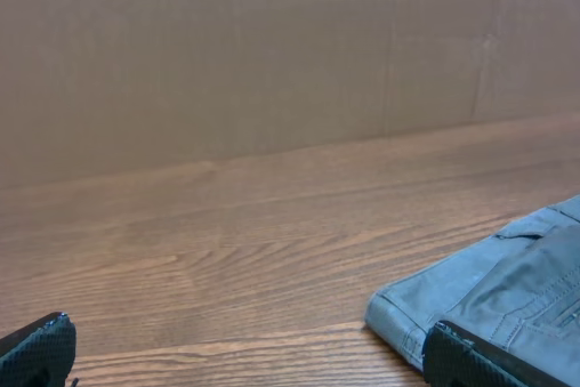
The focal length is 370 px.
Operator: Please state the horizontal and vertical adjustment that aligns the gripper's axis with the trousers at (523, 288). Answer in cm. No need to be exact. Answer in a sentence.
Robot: The gripper should go 22 centimeters to the right and 12 centimeters down.
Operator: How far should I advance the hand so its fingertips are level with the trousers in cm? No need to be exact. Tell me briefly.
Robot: About 17 centimeters, forward only.
